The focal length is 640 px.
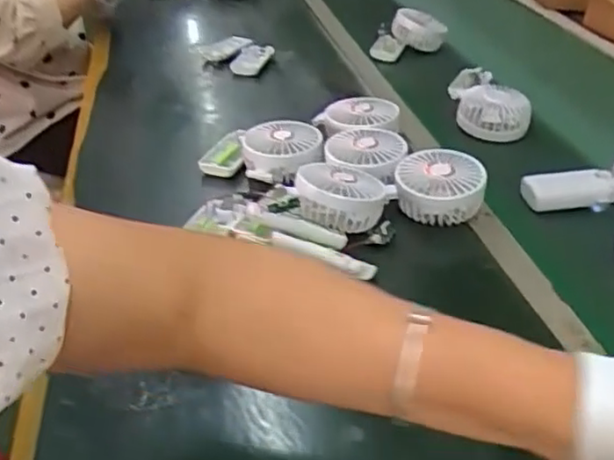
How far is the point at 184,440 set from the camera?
449mm

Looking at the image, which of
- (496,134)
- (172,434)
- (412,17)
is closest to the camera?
(172,434)

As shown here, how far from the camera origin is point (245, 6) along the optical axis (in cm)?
120.5

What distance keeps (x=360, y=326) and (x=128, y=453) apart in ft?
0.701

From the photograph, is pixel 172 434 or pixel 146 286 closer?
pixel 146 286

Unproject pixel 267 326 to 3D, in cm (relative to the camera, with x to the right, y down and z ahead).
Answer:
(-2.0, 4.9, 32.8)

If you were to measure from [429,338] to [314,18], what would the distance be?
34.21 inches

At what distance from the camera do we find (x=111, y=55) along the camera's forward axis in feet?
3.418

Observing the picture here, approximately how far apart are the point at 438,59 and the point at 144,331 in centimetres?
83.1

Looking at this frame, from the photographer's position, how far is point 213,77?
970mm

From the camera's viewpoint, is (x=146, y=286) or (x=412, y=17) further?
(x=412, y=17)

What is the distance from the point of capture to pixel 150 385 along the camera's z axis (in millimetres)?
469

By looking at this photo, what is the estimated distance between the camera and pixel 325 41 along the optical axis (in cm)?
106.5

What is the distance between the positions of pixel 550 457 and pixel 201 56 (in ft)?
2.798

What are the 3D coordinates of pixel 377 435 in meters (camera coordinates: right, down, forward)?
(0.048, 0.141, 0.440)

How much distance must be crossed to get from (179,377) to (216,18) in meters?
0.927

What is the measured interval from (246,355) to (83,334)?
0.283 ft

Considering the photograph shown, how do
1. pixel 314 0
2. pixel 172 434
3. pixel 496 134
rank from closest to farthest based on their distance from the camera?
pixel 172 434, pixel 496 134, pixel 314 0

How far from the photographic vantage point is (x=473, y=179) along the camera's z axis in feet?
2.036

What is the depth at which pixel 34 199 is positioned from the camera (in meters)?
0.265

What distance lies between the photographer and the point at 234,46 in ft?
3.332

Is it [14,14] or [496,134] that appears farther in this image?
[14,14]

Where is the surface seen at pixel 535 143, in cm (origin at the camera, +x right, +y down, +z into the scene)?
(28.5, -10.8, 79.8)
